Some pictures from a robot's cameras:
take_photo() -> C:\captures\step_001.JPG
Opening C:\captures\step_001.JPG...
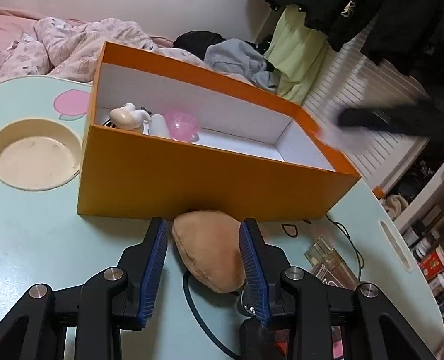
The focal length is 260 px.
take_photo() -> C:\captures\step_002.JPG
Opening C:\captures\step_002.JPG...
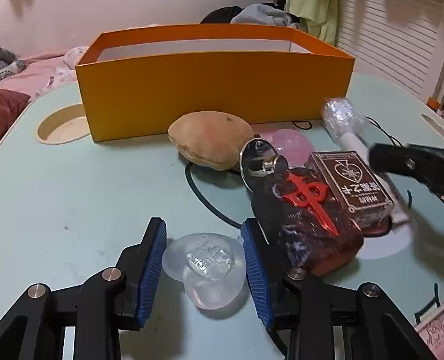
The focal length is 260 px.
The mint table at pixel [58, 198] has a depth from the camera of 14 cm.
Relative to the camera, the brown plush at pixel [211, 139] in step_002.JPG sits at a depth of 15 cm.
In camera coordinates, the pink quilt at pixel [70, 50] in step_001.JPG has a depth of 49 cm.
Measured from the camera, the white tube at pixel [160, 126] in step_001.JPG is 22 cm away.
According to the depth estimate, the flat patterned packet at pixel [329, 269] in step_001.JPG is 19 cm from the camera.
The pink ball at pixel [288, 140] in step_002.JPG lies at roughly 18 cm from the camera.
